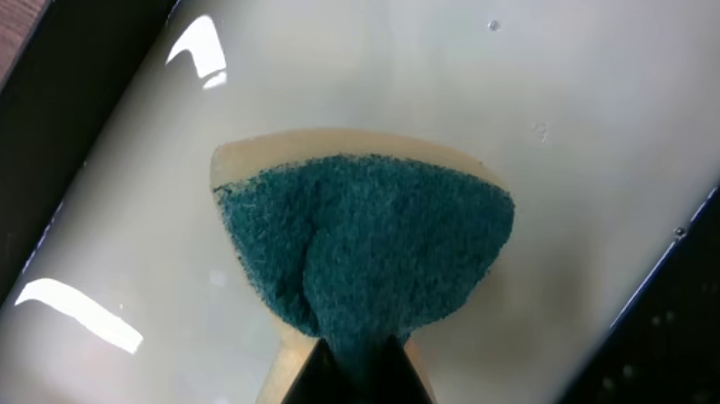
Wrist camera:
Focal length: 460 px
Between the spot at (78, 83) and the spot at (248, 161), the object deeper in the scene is the spot at (248, 161).
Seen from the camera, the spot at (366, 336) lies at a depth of 8.5 centimetres.
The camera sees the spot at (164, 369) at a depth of 15.2 centimetres.
